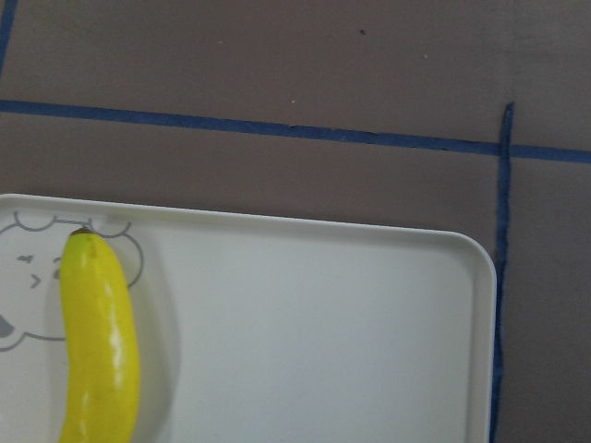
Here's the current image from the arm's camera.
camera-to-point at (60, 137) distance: 32.7 cm
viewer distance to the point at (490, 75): 34.0 cm
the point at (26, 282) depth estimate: 30.8 cm
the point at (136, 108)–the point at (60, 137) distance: 6.1 cm
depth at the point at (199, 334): 30.4 cm
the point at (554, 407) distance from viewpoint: 30.1 cm
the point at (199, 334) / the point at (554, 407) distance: 25.5 cm
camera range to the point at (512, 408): 30.1 cm
